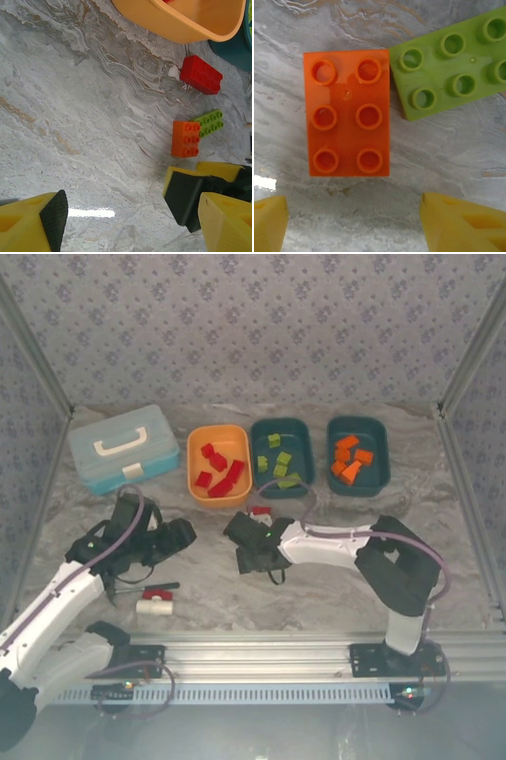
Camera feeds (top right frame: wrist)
<question>What move do the gripper fingers need, in their own frame, to reach the lime green brick near [456, 60]?
1) 4.0 cm to the right / 6.1 cm up / 1.4 cm forward 2) 4.0 cm to the left / 6.1 cm down / 1.4 cm forward 3) 4.0 cm to the right / 6.1 cm down / 1.4 cm forward 4) 4.0 cm to the left / 6.1 cm up / 1.4 cm forward</question>
<answer>1)</answer>
<question>How much should the end effector move right or left, up or down, and forward or back to get to the orange brick near [346, 110]?
1) 0.3 cm to the left / 4.5 cm down / 0.2 cm forward 2) 0.3 cm to the left / 4.5 cm up / 0.2 cm forward</question>
<answer>2)</answer>
